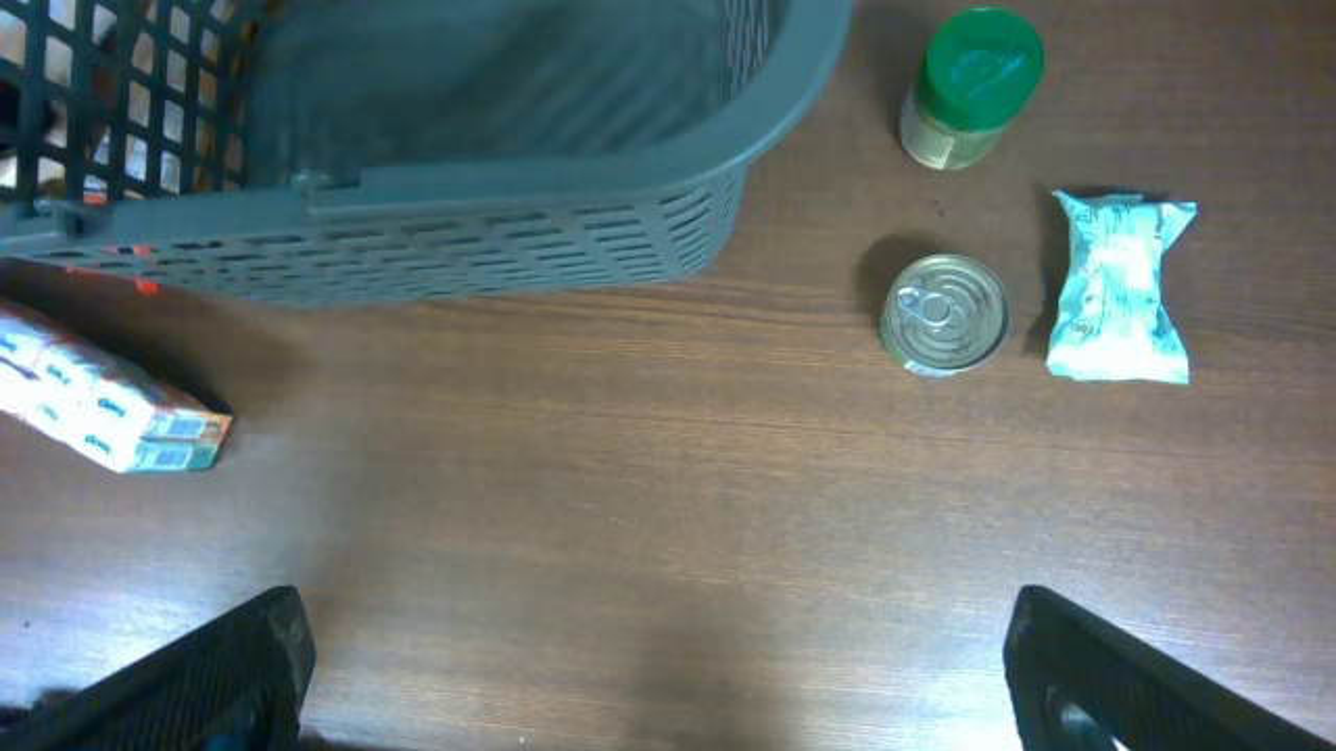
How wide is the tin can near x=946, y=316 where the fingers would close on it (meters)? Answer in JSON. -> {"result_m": 0.077}
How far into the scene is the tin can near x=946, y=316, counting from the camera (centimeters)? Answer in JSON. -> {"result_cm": 43.0}
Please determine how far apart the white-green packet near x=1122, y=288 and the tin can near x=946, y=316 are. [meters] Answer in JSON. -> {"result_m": 0.107}
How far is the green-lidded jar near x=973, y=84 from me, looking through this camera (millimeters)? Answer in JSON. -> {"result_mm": 391}
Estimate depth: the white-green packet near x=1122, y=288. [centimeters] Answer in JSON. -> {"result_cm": 41.8}
